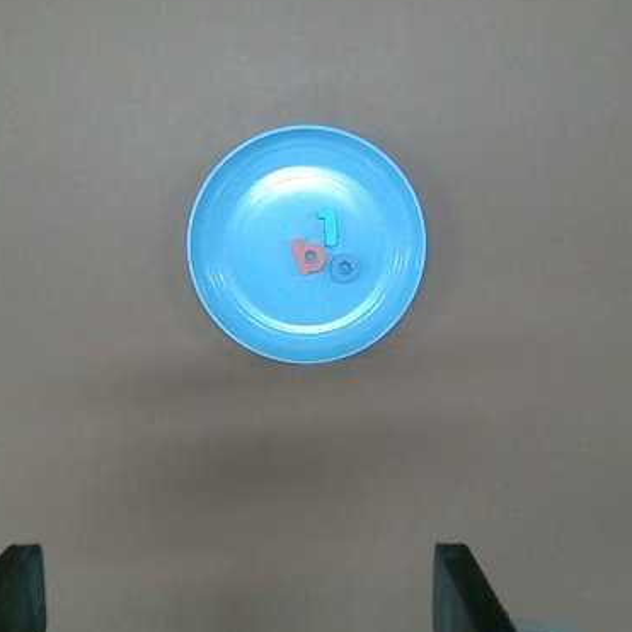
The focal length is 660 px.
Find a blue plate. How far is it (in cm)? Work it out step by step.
Pixel: (305, 234)
Edge pixels: (188, 245), (425, 245)
Size in pixels = 425 - 188 = 237 px
True size ≈ 19.7 cm
Depth = focal length * true size / size in pixels = 660 * 19.7 / 237 = 54.9 cm
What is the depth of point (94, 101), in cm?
55.4
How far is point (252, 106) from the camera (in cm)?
55.4
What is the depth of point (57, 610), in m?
0.625
